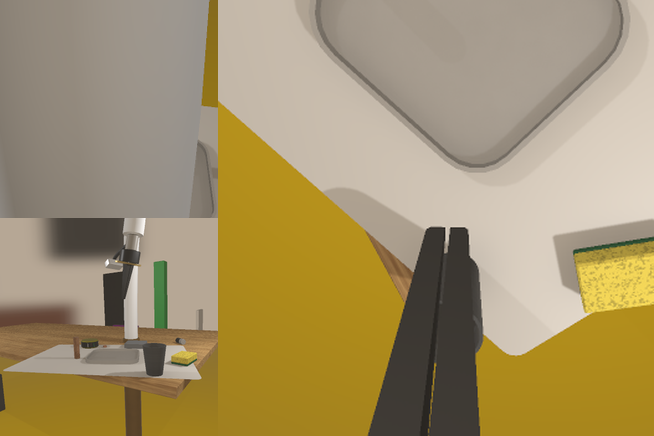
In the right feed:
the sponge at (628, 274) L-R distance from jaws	right 5.6 inches
